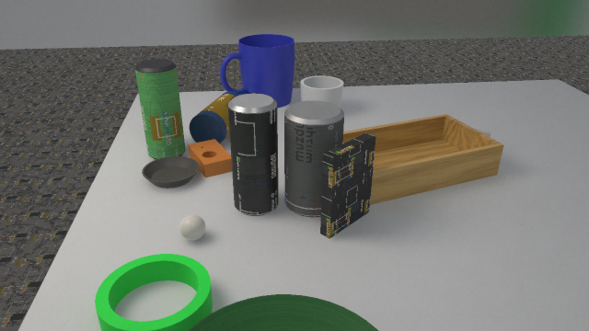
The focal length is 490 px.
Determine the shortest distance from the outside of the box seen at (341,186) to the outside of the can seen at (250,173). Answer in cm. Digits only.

6.7

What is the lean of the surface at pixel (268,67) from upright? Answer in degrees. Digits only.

1

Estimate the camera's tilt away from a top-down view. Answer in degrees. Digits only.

62

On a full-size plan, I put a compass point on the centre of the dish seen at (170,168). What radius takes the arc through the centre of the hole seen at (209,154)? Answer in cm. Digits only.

5.6

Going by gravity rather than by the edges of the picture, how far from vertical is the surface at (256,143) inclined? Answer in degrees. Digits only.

0

